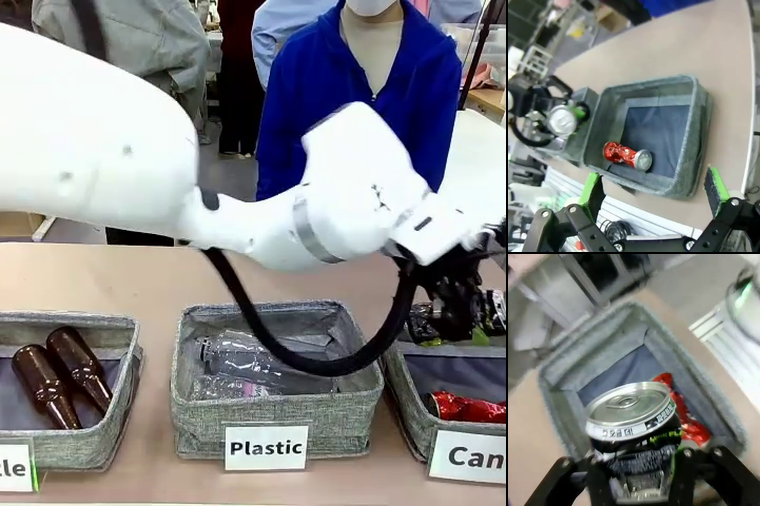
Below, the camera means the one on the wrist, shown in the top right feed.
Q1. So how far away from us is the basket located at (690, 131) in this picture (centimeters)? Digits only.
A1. 30.0

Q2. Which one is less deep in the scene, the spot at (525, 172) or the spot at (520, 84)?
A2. spot at (520, 84)

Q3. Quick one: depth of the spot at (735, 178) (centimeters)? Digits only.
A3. 29.2

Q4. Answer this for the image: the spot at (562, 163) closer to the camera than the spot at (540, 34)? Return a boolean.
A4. true

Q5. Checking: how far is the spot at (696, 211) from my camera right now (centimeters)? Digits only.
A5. 32.0

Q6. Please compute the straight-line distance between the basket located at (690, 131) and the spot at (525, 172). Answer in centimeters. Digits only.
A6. 241.3

